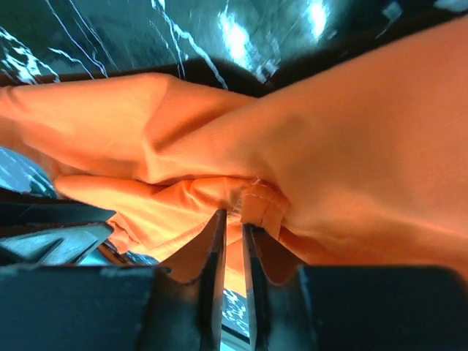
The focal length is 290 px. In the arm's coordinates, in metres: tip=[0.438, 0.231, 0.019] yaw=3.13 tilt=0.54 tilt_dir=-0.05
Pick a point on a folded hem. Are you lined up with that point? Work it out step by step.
Folded hem: pixel (262, 208)
Where the gripper would land: (233, 215)
Gap right in the image: about 0.019 m
Gap up in the image: about 0.027 m
Image right, in the arm's axes = (cos(yaw), sin(yaw)) = (cos(3.13), sin(3.13)) = (-1.000, 0.012)
Image up, in the arm's axes = (-sin(yaw), cos(yaw)) = (-0.012, -1.000)
Move = gap right * image right + gap up * image up = 0.019 * (-1.000, 0.012) + 0.027 * (-0.012, -1.000) = (-0.019, -0.027) m
Target = tip + move = (0.438, 0.231) + (-0.019, -0.027) = (0.419, 0.204) m
Distance to move = sqrt((-0.019)^2 + (-0.027)^2) = 0.033 m
Lined up (within 0.02 m)? 0.033 >= 0.02, so no
